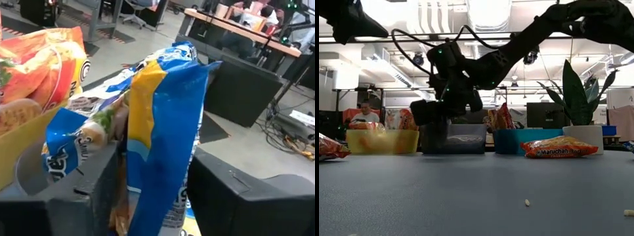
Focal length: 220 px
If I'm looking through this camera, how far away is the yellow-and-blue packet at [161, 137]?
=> 75 mm.
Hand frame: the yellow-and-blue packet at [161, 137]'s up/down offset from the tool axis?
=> 23 mm up.
